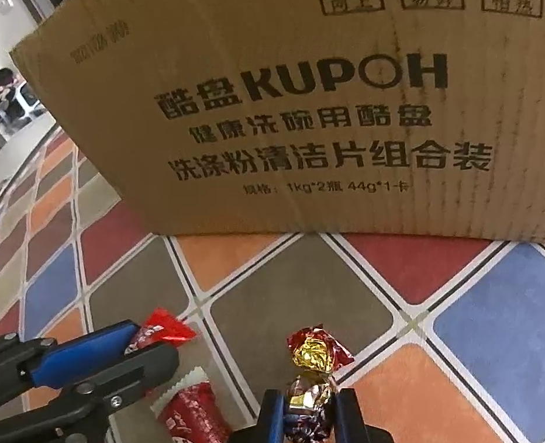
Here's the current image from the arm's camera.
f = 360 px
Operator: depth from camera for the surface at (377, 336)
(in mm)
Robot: 134mm
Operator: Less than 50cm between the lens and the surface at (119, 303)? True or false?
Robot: True
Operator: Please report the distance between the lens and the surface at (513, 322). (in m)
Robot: 0.12m
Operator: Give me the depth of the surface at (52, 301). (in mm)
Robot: 233mm
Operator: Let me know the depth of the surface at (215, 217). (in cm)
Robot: 19cm
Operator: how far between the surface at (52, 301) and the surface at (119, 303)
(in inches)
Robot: 3in
